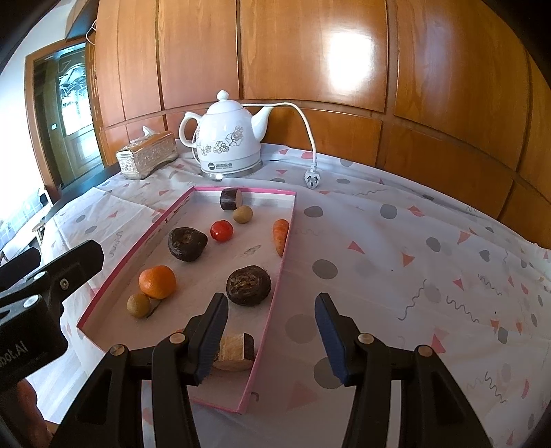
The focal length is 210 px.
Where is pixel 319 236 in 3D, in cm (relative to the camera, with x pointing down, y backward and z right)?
(-0.5, -27.9, 6.5)

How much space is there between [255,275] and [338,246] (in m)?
0.12

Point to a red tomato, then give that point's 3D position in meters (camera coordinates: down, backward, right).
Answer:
(221,230), at (-0.012, -0.263, -0.061)

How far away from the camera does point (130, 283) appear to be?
0.22 meters

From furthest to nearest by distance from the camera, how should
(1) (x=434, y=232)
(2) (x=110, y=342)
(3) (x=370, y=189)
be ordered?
(3) (x=370, y=189), (1) (x=434, y=232), (2) (x=110, y=342)

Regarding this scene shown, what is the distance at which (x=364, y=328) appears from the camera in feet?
0.58

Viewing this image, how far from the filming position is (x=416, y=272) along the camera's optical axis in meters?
0.23

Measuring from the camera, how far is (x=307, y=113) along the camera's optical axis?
0.43 metres

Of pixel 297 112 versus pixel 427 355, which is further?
pixel 297 112

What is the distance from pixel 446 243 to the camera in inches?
10.64

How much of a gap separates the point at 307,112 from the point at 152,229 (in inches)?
16.46

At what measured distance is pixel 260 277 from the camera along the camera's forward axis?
19.7cm

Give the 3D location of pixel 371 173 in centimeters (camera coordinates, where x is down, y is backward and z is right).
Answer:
(-14.9, -41.8, 22.6)

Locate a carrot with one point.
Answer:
[280, 235]

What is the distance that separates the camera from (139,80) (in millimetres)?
561

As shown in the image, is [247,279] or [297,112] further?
[297,112]

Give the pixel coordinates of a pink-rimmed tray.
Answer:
(212,298)

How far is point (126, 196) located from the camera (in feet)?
1.38

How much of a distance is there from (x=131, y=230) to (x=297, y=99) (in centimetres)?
45.3

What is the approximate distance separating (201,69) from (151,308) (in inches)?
25.73
